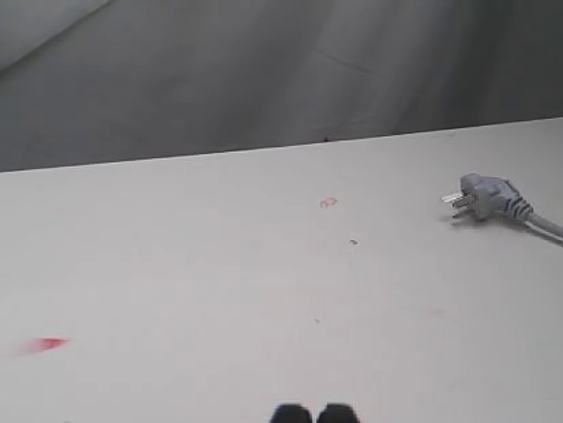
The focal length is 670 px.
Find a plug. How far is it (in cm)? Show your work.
Position in the image: (483, 198)
Endpoints: (443, 197), (521, 197)
Size in the image = 521 - 443 = 78 px
True size ≈ 5.8 cm
Depth = focal length × true size / size in the image = 670 × 5.8 / 78 = 49.8 cm
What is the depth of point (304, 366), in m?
0.396
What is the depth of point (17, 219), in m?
0.582
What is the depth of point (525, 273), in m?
0.457
